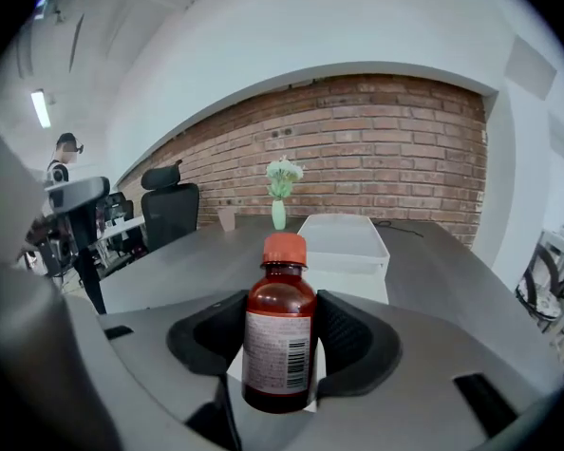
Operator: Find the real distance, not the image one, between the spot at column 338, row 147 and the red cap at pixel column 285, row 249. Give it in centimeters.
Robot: 67.9
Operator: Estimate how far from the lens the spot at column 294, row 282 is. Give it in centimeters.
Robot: 8.4
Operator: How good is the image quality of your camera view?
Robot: The scene is well lit, but the image is a little soft, with wide-angle distortion and dark corners.
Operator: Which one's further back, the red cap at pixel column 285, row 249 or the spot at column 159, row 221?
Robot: spot at column 159, row 221
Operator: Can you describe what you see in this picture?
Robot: A brown bottle with an orange-red cap and a pale label is between black gripper fingers over a grey table, with a white box, a vase of pale flowers, an office chair and a brick wall behind it.
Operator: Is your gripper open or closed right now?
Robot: Partly closed, around a bottle
